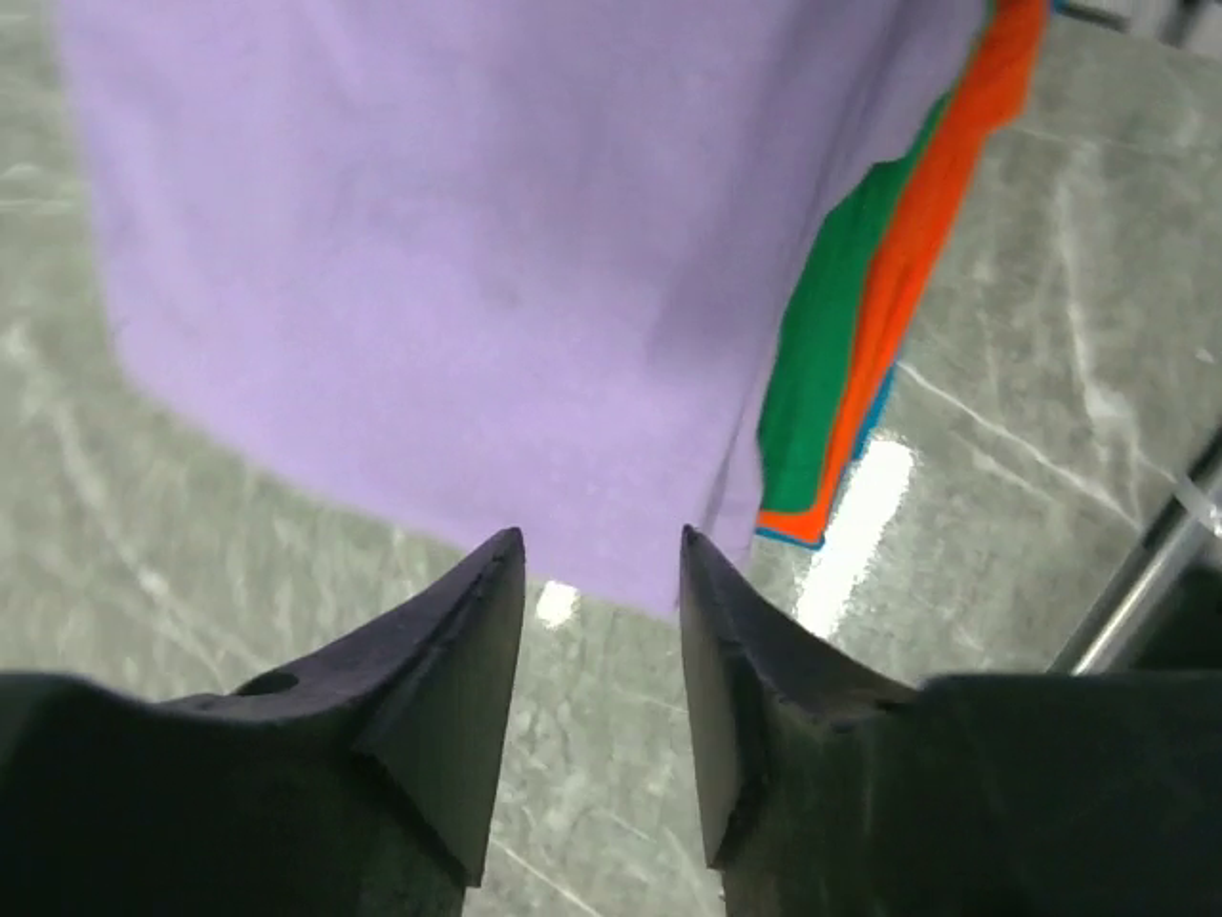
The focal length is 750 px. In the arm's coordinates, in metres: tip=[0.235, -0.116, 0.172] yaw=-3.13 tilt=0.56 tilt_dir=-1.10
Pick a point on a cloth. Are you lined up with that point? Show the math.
Cloth: pixel (455, 258)
Going straight down, the gripper lands at: (685, 417)
Error right in the image ≈ -0.075 m
Error up in the image ≈ 0.043 m
Image right, in the arm's axes = (cos(yaw), sin(yaw)) = (cos(-3.13), sin(-3.13)) = (-1.000, -0.012)
Image up, in the arm's axes = (-sin(yaw), cos(yaw)) = (0.012, -1.000)
Move = error right × image right + error up × image up = -0.075 × (-1.000, -0.012) + 0.043 × (0.012, -1.000) = (0.076, -0.042) m
New position = tip + move = (0.235, -0.116) + (0.076, -0.042) = (0.311, -0.158) m
Length of the move = √(0.076² + (-0.042)²) = 0.087 m
Lined up (within 0.02 m)? 0.087 ≥ 0.02, so no
